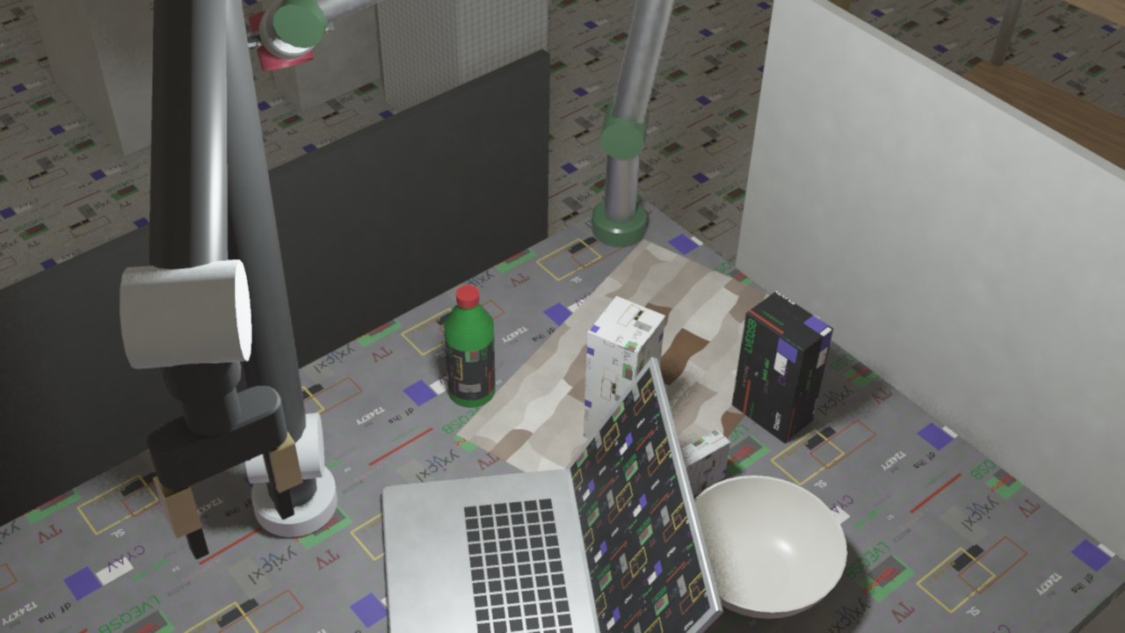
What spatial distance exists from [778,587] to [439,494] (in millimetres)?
437

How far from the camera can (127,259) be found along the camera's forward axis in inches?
73.99

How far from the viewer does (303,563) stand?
65.10 inches

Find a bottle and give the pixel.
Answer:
(469,351)

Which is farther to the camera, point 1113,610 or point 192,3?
point 1113,610

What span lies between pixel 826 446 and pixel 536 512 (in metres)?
0.405

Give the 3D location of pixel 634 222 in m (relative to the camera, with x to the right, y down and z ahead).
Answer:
(0.109, -0.143, 2.065)

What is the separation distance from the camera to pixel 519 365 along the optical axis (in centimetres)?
189.7

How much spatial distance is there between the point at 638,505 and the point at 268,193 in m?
0.548

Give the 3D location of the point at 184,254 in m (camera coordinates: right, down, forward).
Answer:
(-0.292, -0.048, 1.044)

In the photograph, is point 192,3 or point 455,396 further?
point 455,396

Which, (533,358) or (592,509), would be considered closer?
(592,509)

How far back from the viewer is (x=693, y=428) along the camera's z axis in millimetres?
1819

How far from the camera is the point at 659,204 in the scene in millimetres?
3255

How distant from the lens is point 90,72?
127.84 inches

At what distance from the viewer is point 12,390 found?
6.162 feet

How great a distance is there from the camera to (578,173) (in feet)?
10.935

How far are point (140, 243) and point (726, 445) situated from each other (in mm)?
853

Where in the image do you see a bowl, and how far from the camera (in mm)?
(770,545), 1679 mm
